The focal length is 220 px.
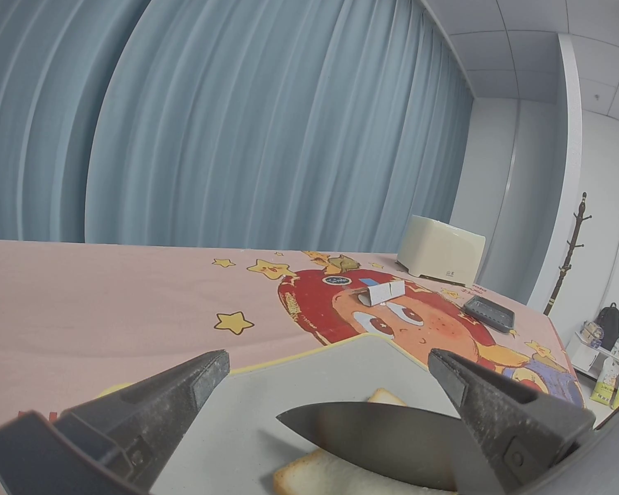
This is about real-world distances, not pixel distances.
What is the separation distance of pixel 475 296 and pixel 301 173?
876mm

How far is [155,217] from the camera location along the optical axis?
690 mm

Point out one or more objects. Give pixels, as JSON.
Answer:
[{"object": "knife", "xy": [387, 437]}]

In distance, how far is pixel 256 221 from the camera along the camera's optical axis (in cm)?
95.8

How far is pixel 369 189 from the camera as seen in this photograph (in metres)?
1.357

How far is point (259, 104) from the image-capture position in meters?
0.782

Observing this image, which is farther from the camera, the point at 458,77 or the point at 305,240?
the point at 458,77

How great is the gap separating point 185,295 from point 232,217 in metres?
0.715

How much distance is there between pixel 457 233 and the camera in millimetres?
501

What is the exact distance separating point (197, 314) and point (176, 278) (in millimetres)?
83

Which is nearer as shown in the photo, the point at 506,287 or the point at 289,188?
the point at 289,188

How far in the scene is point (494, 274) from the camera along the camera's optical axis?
1974 millimetres

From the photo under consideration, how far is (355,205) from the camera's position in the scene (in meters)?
1.328

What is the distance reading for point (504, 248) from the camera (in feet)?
6.215

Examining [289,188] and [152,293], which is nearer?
[152,293]

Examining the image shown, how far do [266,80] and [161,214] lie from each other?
69.4 cm

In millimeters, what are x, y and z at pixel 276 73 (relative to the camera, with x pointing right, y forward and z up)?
(-152, 771, 758)

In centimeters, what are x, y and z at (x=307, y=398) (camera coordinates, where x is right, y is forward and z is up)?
(-0.2, 12.9, -10.4)
